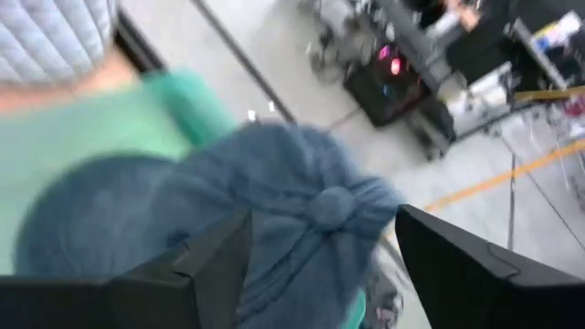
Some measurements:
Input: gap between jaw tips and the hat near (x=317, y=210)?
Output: It measures 0.5 centimeters.
